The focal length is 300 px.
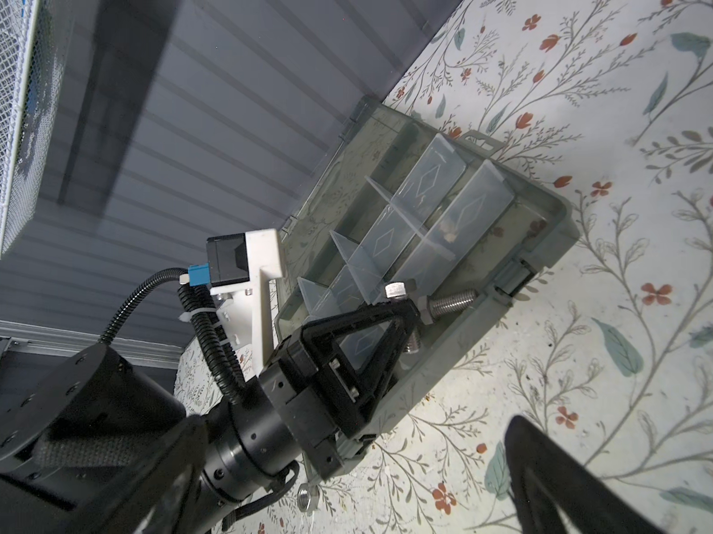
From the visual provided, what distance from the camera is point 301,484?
0.355 metres

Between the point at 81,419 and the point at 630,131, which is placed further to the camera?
the point at 630,131

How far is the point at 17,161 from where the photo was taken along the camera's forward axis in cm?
33.7

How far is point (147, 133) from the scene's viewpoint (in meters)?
0.460

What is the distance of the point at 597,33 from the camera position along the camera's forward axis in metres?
0.244

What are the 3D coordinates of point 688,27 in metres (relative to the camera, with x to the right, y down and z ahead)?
(0.225, -0.152, 0.200)

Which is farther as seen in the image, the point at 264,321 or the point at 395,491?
the point at 395,491

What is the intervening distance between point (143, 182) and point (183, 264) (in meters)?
0.211

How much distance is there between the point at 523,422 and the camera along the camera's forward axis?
8.9 cm

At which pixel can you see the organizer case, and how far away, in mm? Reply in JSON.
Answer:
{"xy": [562, 217], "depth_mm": 183}

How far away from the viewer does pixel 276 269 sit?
19.5 centimetres

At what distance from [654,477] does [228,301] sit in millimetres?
253

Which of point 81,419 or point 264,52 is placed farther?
point 264,52

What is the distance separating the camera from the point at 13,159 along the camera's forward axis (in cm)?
32.8

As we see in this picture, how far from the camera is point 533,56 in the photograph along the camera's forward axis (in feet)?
0.929

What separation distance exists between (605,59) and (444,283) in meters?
0.211

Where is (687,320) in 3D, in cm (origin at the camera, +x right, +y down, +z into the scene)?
(18.1, 2.7, 16.5)

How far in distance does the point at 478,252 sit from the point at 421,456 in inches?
6.74
